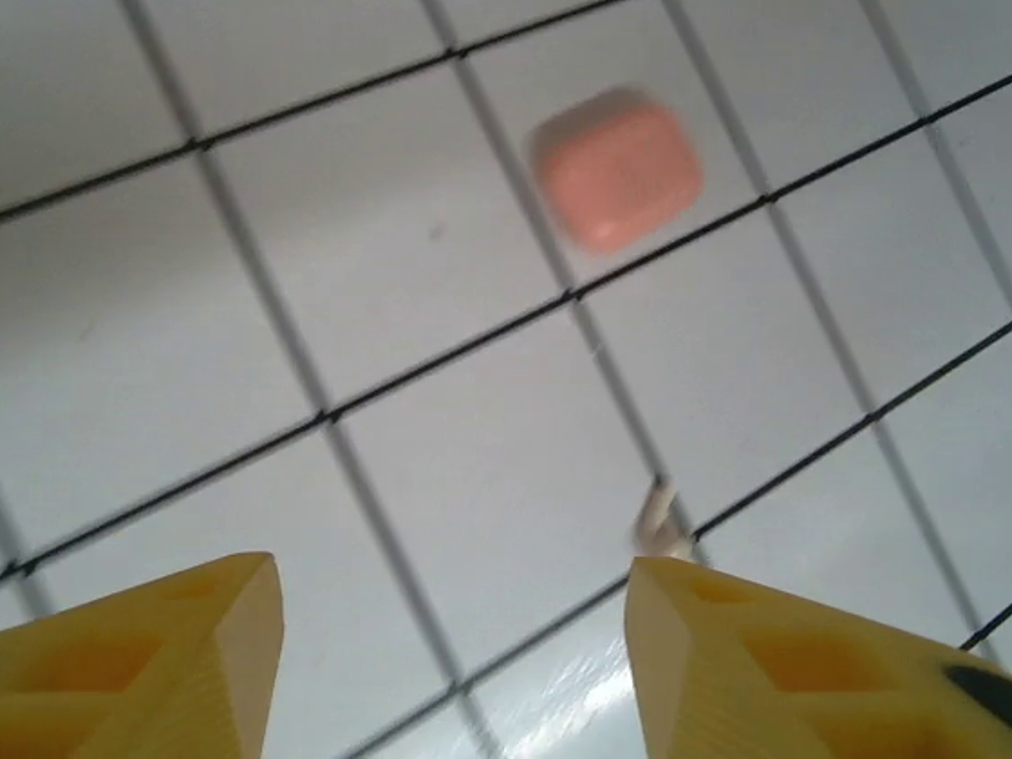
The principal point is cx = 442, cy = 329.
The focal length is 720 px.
(1) Estimate the camera-relative 3D coordinates of the pale earbud. Units: meters. Axes: x right, y down, z forward.
Solution: (0.077, 0.067, 0.260)
